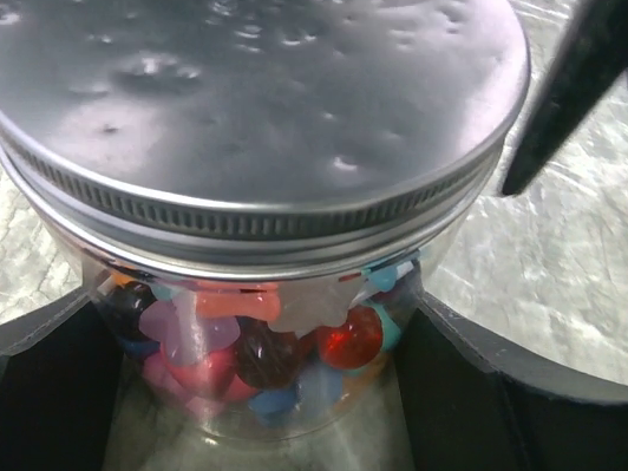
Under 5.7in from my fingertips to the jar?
yes
